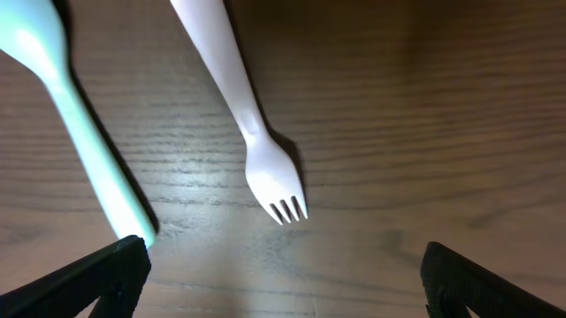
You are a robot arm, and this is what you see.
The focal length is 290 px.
Q: If the image is turned a quarter turn counterclockwise, does the light blue spoon at 32,34 end up higher or lower than the pale fork at 271,176?
A: Lower.
Q: Looking from the camera, where would a wedge on the pale fork at 271,176 stop it from drifting sideways into the light blue spoon at 32,34, right or left?
A: Left.
